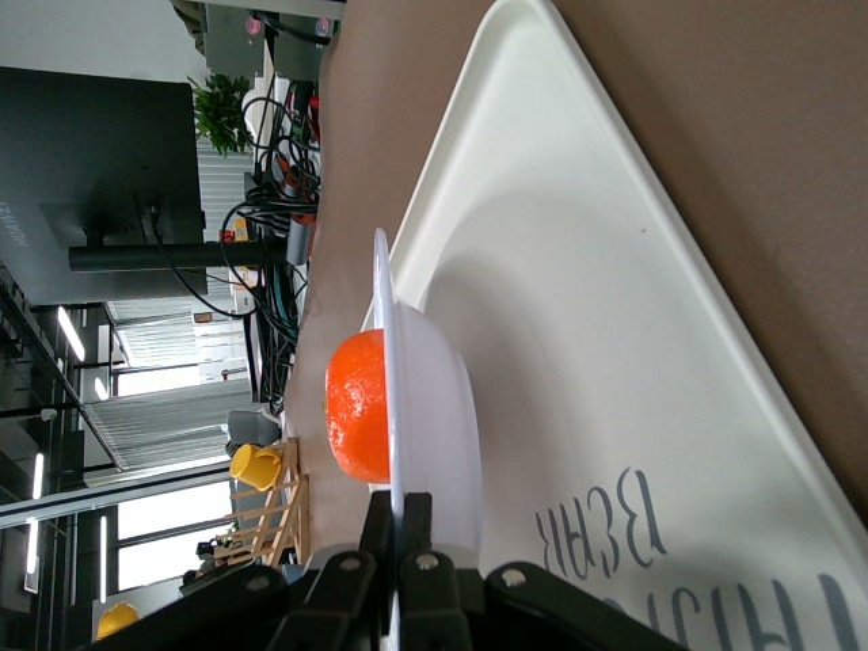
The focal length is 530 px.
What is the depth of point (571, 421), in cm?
20.3
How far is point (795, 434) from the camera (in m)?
0.120
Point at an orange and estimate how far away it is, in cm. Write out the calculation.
Location: (356, 404)
Edge pixels: (352, 335), (359, 480)
Size in the image = √((359 − 352)² + (480 − 335)²) = 145 px
Physical size ≈ 6.8 cm
Depth = focal length × physical size / size in the image = 530 × 6.8 / 145 = 24.9 cm
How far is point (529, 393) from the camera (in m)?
0.228
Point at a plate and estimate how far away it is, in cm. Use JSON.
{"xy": [434, 408], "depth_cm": 18.1}
